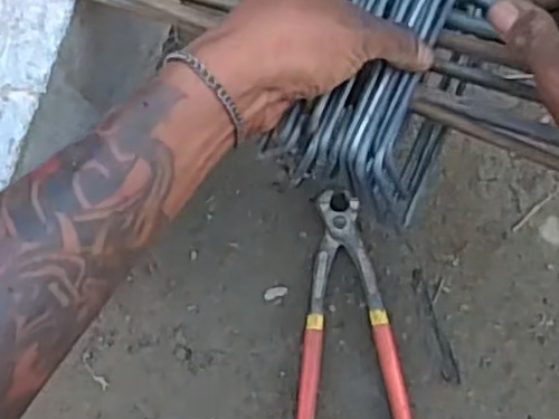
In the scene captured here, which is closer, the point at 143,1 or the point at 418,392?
the point at 143,1

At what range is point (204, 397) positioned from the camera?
0.615 metres

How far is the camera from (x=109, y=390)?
2.045 feet

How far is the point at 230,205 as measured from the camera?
64.1 centimetres

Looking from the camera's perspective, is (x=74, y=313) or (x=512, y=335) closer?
(x=74, y=313)

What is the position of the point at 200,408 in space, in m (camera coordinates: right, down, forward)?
(-0.063, 0.160, 0.614)

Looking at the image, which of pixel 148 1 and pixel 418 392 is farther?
pixel 418 392

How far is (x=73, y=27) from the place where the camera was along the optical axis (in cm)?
47.6

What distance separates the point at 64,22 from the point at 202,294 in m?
0.251

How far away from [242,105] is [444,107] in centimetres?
13.5

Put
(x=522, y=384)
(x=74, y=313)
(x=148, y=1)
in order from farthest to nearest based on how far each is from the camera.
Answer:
(x=522, y=384), (x=148, y=1), (x=74, y=313)

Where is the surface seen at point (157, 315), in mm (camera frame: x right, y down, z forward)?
(-100, 87, 631)

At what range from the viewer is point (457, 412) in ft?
1.952

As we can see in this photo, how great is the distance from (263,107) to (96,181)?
0.285 feet

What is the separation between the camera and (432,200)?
2.050ft

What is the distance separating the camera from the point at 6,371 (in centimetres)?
27.9

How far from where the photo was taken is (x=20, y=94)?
1.502 feet

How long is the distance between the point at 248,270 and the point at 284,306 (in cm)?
4.2

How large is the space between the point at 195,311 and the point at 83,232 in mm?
337

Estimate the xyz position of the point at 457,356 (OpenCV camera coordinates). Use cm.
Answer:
(14.1, 11.7, 60.1)

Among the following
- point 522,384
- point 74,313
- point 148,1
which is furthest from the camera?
point 522,384

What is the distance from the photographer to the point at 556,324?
1.964 ft

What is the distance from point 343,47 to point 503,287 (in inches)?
13.06
